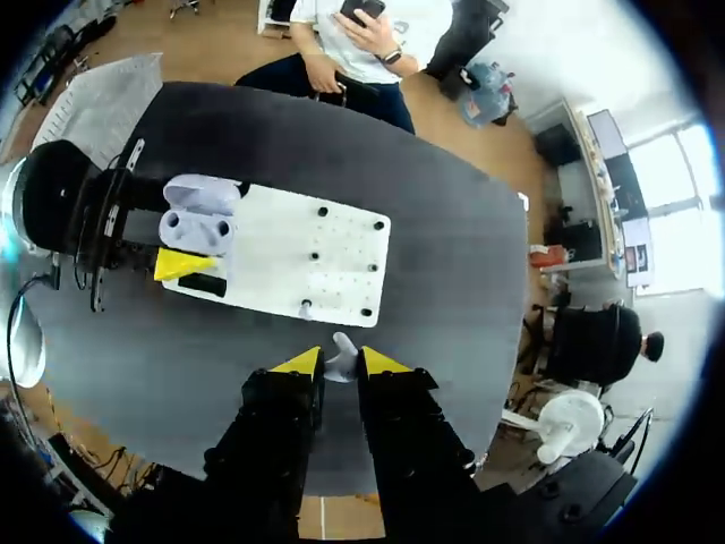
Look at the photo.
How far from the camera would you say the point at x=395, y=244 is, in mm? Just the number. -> 348
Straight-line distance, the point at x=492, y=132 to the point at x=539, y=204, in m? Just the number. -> 0.816
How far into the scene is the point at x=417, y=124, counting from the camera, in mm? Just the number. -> 1339
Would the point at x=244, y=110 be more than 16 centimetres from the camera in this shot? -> yep
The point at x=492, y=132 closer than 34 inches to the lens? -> nope
